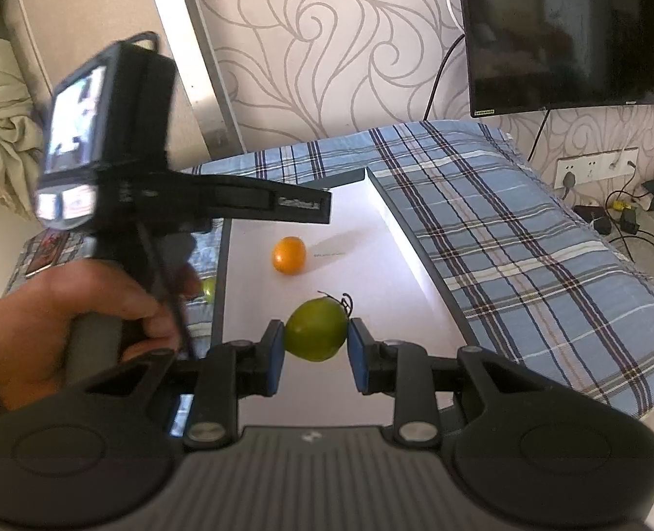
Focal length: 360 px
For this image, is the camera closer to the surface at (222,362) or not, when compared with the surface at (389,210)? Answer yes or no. yes
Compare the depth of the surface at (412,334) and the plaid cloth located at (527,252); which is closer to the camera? the surface at (412,334)
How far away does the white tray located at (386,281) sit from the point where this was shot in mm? 323 millimetres
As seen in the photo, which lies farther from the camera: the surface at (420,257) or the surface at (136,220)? the surface at (420,257)
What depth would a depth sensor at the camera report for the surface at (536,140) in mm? 714 millimetres
